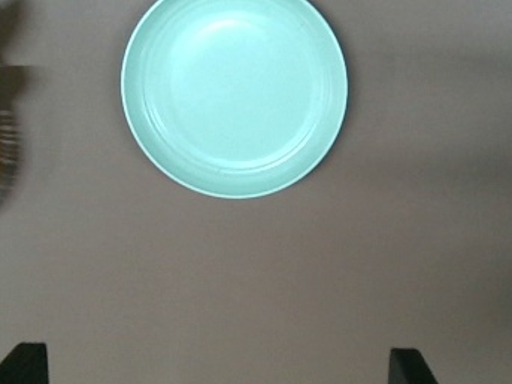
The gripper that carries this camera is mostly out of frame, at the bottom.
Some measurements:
how far the mint-green plate @ (232, 69) from gripper fingers
Report lengths in cm.
Answer: 38.8cm.
